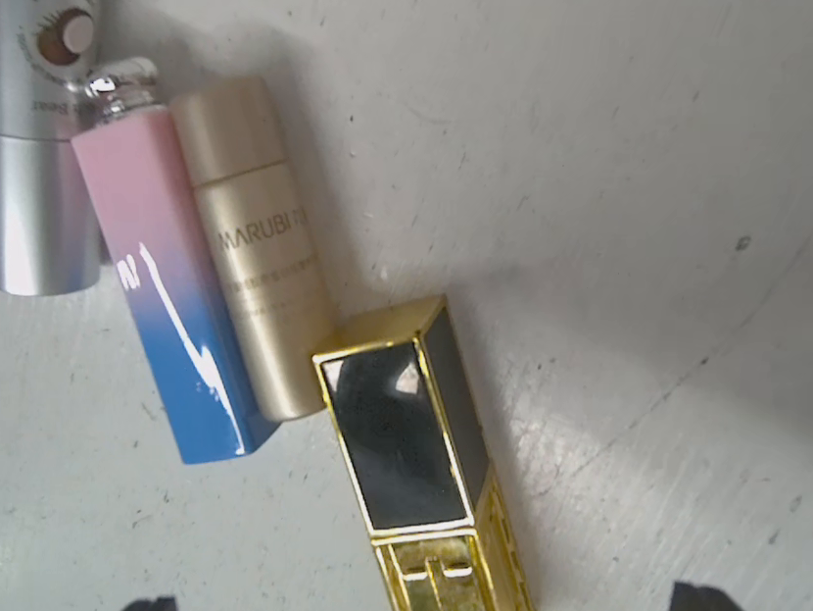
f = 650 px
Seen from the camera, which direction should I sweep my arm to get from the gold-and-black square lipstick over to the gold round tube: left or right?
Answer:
left
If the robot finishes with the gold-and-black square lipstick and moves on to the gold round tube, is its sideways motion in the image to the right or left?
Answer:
left
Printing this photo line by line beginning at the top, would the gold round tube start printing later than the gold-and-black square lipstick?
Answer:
no
